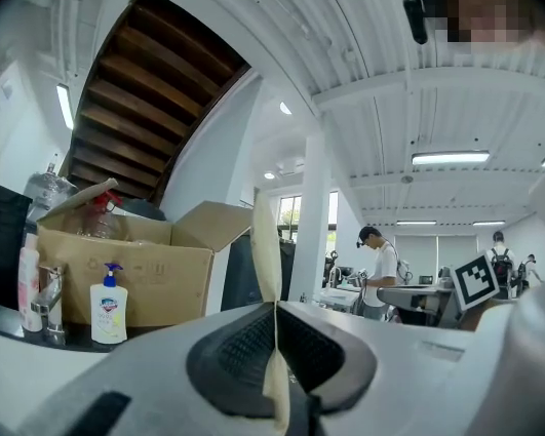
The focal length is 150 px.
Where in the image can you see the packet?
(265, 246)

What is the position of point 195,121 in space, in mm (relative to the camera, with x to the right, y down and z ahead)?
(-806, -1035, 1408)

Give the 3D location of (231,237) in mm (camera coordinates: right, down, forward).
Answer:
(-152, 72, 558)

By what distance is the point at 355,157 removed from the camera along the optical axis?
7.658 feet

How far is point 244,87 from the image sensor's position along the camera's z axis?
135.0 centimetres

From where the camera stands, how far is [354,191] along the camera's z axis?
10.485 ft

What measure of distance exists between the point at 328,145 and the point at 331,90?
0.616m

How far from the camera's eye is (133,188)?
66.27 inches

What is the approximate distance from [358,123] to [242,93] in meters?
1.457

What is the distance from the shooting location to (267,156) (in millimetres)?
6082

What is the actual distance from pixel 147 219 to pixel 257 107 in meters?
1.111

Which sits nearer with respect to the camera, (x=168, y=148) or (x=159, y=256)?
(x=159, y=256)

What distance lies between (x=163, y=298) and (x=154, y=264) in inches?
4.53

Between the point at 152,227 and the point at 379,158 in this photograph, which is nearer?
the point at 152,227

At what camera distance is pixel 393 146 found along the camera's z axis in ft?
6.133

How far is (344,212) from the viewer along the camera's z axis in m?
5.479

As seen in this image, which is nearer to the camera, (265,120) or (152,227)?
(152,227)

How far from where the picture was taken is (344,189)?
2.934 m
